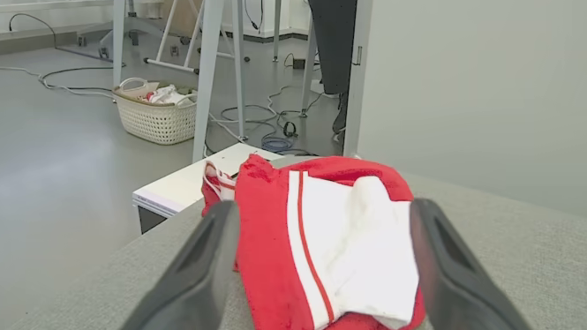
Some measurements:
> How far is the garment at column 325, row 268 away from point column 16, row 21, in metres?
about 3.03 meters
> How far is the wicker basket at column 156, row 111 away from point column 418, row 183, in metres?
about 1.09 meters
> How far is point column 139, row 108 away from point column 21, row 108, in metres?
about 0.77 meters
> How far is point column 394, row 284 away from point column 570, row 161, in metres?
about 0.52 meters
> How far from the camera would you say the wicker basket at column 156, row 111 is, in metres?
about 1.41 meters
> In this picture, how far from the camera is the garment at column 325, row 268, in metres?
about 0.29 meters
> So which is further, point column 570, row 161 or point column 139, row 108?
point column 139, row 108
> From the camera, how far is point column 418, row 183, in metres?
about 0.52 meters
